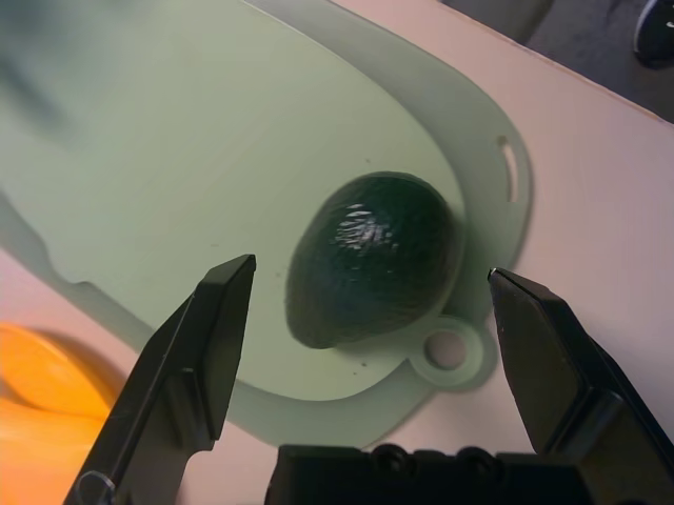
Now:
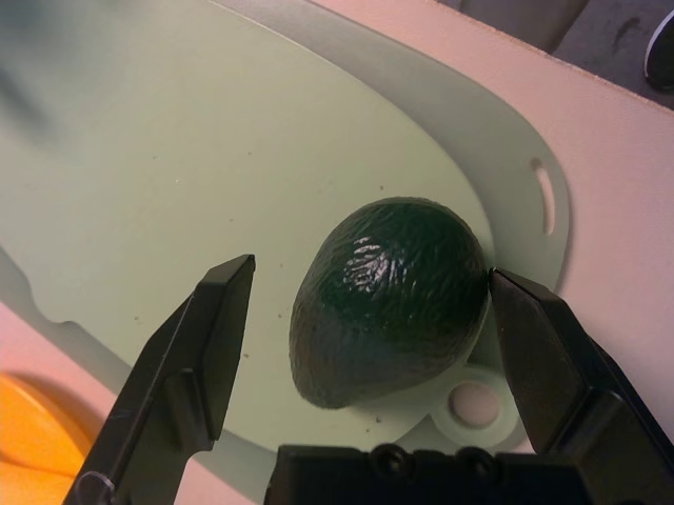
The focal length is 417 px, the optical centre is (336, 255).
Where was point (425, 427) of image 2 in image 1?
[404, 369]
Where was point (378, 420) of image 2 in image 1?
[364, 364]
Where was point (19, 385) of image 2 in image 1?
[41, 339]
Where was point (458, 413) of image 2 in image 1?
[433, 358]
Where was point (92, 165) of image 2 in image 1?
[103, 138]
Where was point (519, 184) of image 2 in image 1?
[488, 158]
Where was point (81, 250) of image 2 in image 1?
[94, 217]
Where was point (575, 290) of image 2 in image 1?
[536, 253]
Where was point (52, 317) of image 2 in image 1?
[68, 277]
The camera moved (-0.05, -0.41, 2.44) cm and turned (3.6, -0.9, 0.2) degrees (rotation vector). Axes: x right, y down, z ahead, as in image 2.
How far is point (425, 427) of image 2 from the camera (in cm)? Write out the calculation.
Match in image 1: (404, 369)
Lens distortion: small
Corrected for the turn = (404, 369) rotated by (-3.6, 0.9, -0.2) degrees = (413, 398)
Parallax in y = 398 - 427 = -29 px
Pixels from centre = 398 - 255 = 143 px
Depth = (focal length * move down - pixels from centre * move ahead) / parallax = (417 * (-0.41) - 143 * 2.44) / (-29) = (-170.97 - 348.92) / (-29) = -519.89 / (-29) = 17.9 cm
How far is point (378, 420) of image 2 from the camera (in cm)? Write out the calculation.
Match in image 1: (364, 364)
Lens distortion: small
Corrected for the turn = (364, 364) rotated by (-3.6, 0.9, -0.2) degrees = (372, 393)
Parallax in y = 393 - 420 = -27 px
Pixels from centre = 393 - 255 = 138 px
Depth = (focal length * move down - pixels from centre * move ahead) / parallax = (417 * (-0.41) - 138 * 2.44) / (-27) = (-170.97 - 336.72) / (-27) = -507.69 / (-27) = 18.8 cm
